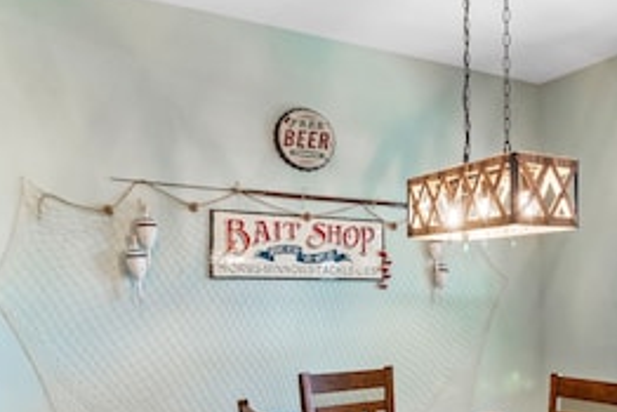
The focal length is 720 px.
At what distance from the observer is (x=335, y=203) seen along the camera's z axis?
12.2 feet

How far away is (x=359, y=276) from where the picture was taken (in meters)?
3.70

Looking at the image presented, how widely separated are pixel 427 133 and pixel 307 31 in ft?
2.59

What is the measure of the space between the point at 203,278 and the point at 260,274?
25 centimetres

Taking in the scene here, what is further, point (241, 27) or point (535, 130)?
point (535, 130)

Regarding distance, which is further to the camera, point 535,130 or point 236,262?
point 535,130

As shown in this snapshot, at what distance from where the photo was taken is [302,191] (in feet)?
12.0

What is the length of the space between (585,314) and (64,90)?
2725 mm

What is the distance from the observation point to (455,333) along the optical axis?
3882 mm

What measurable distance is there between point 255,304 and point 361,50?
4.60ft

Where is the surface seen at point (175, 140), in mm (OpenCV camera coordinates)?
(-550, -268, 3475)

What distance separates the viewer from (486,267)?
13.2ft

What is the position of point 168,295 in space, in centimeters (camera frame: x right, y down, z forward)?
(-59, 41, 337)

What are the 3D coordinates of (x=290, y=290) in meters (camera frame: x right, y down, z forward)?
(-0.07, 0.42, 3.58)

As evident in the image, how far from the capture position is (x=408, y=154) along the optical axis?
3.89 metres

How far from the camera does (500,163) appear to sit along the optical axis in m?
2.00

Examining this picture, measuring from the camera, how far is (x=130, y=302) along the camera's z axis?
130 inches

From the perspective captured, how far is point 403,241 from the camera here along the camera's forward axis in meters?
3.83

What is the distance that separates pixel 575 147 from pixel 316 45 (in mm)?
1513

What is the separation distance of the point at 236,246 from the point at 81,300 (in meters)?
0.68
